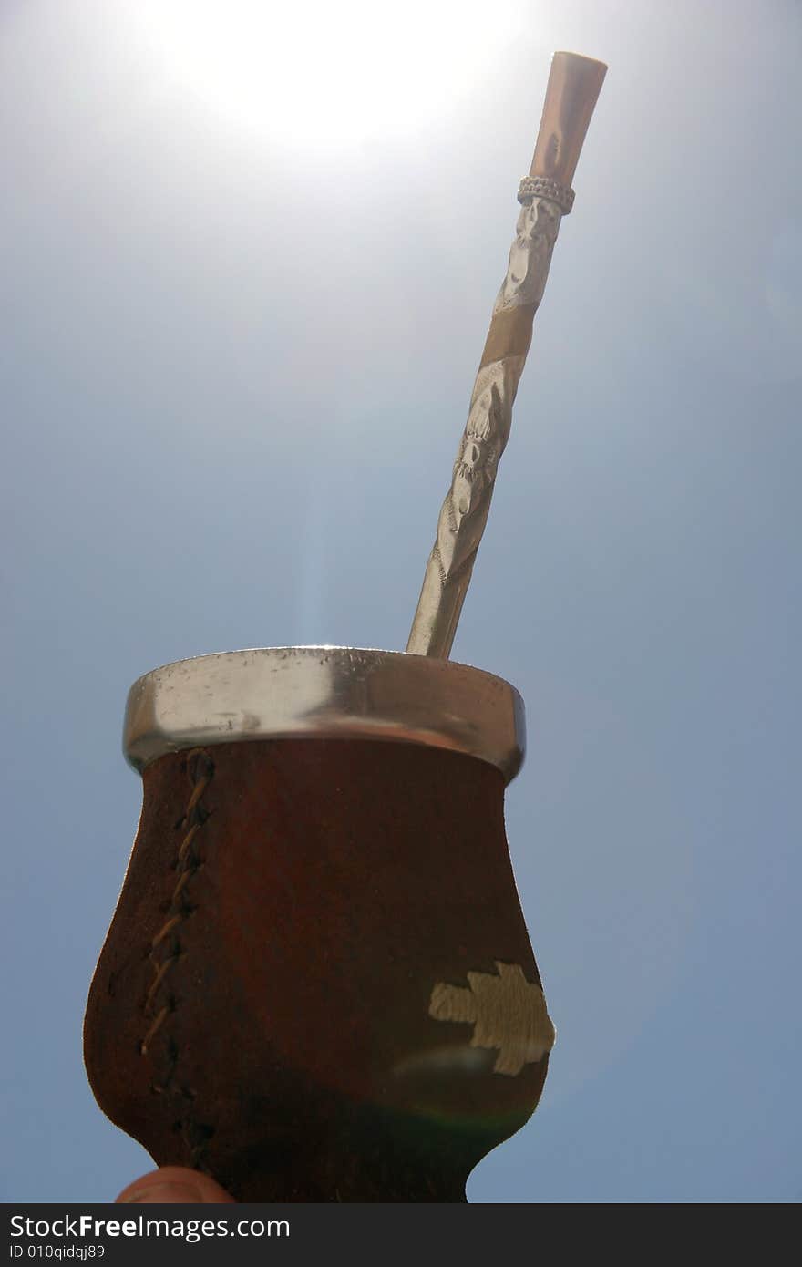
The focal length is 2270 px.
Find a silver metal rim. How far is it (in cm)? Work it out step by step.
Position in the image: (324, 704)
Edge pixels: (130, 699), (522, 707)
Size in the image = √((522 - 130)² + (707 - 699)²) = 392 px
Physical size ≈ 6.8 cm
Distance from the camera = focal length × physical size / size in the image = 2270 × 6.8 / 392 = 39.4 cm
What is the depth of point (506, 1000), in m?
0.39
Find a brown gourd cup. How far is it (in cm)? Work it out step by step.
Position in the image: (321, 929)
Edge pixels: (317, 1199), (321, 647)
Size in the image = √((321 - 317)² + (1199 - 647)²) = 552 px
Physical size ≈ 9.3 cm
Distance from the camera = focal length × physical size / size in the image = 2270 × 9.3 / 552 = 38.2 cm
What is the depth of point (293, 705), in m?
0.39
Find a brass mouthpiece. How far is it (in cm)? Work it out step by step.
Position in the image: (567, 116)
Edge pixels: (550, 179), (580, 56)
Size in the image = √((580 - 550)² + (179 - 56)²) = 127 px
Physical size ≈ 2.5 cm
Distance from the camera = focal length × physical size / size in the image = 2270 × 2.5 / 127 = 44.7 cm
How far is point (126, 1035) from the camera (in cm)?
38.3
